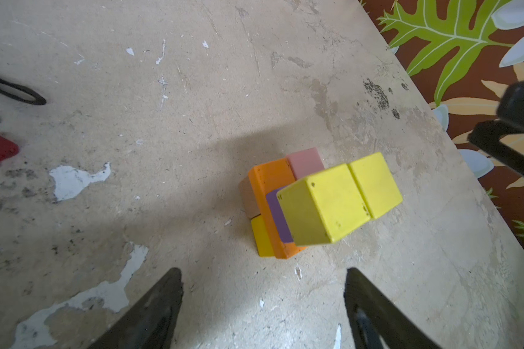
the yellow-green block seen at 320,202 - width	1.6 inches
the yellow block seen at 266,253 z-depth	5.9 inches
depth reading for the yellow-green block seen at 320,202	3.6 inches
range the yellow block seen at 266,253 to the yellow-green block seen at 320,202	3.1 inches
